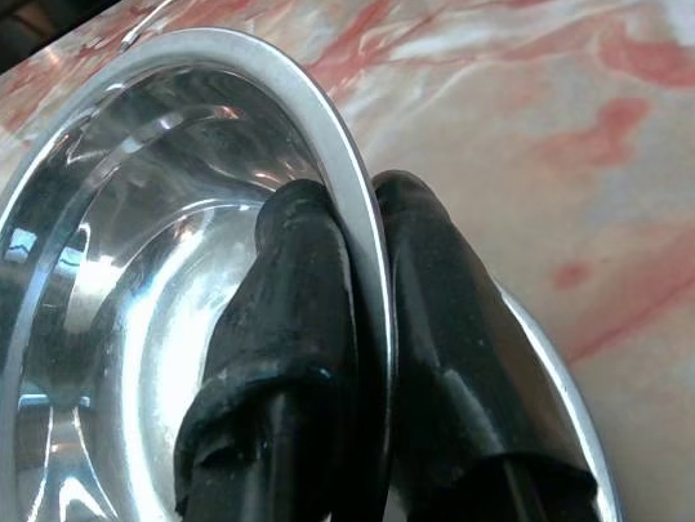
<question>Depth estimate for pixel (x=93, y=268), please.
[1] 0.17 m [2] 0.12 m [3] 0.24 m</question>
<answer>[1]</answer>
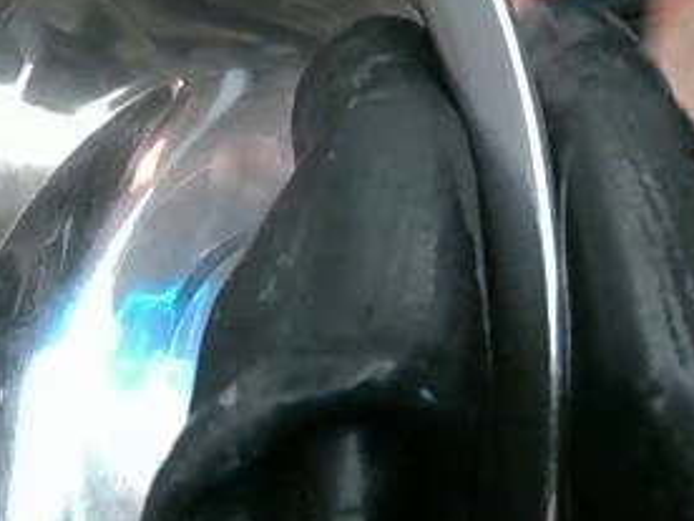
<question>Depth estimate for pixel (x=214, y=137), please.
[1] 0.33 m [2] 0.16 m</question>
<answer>[2]</answer>
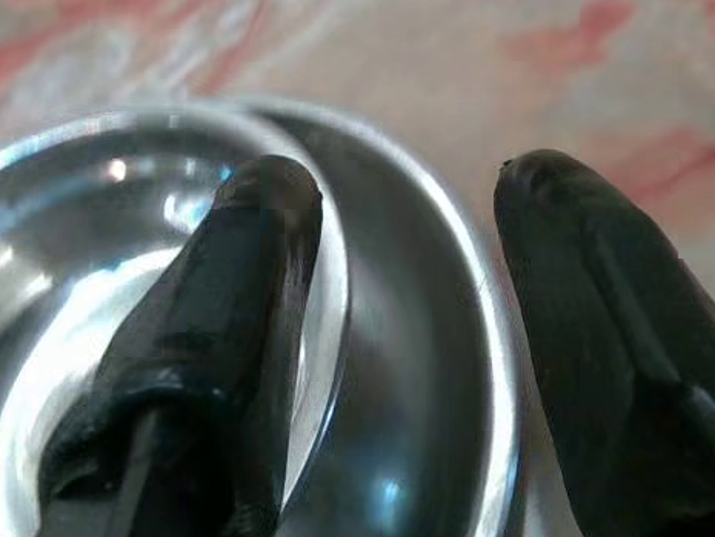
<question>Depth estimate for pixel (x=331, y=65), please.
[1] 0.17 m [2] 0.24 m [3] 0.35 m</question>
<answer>[2]</answer>
